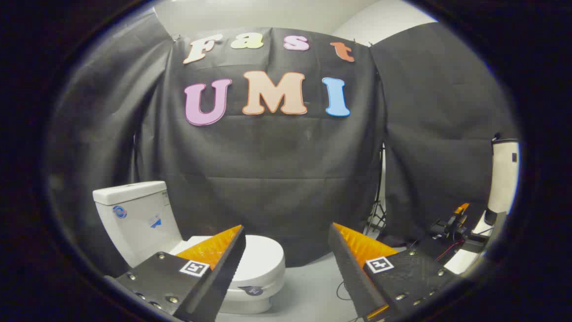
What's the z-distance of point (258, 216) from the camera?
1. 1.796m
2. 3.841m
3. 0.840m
3
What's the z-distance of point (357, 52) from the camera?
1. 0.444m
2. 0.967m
2
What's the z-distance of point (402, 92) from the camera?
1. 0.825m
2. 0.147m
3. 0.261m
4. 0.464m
1
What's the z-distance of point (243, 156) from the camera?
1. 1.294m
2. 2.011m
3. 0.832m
3
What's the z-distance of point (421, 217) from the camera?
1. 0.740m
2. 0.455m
1
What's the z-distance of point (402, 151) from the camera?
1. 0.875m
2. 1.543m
1
